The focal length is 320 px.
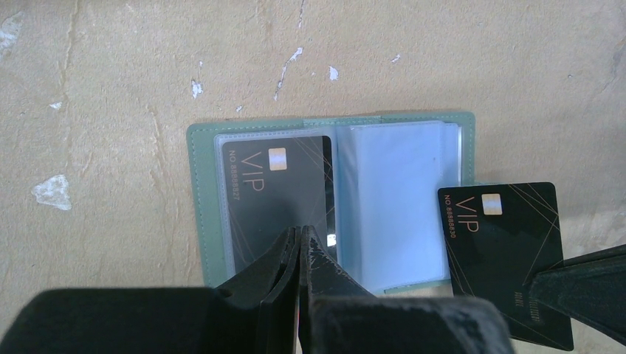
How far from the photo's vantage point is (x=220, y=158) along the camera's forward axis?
6.12 inches

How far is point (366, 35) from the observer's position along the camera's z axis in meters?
0.171

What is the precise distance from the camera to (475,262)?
6.69 inches

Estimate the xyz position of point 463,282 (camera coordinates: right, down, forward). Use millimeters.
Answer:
(82, 58, 178)

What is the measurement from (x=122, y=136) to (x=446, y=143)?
6.66 inches

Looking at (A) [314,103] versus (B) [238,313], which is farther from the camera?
(A) [314,103]

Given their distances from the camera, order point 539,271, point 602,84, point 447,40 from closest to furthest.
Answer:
point 539,271
point 447,40
point 602,84

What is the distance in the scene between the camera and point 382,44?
0.567ft

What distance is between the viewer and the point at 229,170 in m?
0.155

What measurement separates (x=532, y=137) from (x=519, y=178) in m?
0.027

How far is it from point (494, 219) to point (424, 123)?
0.060 metres

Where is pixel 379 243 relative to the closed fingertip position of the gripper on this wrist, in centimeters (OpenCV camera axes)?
(4.2, 1.0, 2.7)

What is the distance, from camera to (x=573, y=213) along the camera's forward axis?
0.211 meters

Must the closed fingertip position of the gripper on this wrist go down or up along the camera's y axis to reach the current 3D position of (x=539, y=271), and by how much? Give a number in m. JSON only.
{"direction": "down", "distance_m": 0.019}

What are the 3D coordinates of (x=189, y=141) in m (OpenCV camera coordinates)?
(-0.065, -0.020, 0.160)

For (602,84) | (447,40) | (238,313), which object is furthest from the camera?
(602,84)

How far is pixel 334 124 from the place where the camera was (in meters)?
0.168

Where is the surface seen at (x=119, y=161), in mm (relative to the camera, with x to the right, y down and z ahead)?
(-98, -9, 156)

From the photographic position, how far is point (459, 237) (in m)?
0.173

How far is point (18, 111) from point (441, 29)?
0.217 m

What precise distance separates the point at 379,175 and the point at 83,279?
0.161 metres

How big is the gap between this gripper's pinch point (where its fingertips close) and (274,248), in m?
0.040

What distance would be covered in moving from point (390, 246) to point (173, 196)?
0.393 feet

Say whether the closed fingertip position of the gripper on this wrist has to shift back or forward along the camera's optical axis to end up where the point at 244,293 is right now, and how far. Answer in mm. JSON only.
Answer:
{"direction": "back", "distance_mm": 77}

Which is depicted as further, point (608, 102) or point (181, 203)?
point (608, 102)

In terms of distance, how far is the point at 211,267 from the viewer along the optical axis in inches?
6.69
